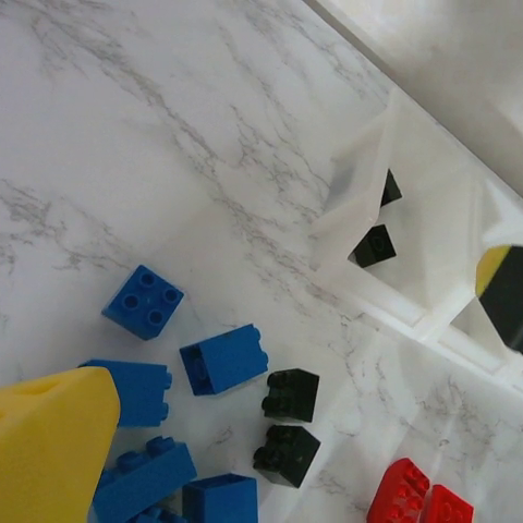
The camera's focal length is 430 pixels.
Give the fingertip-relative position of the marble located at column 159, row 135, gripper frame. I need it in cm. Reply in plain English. The gripper-frame move from the fingertips to the marble located at column 159, row 135 is 12.3 centimetres left, 0.1 centimetres up and 23.4 centimetres forward.
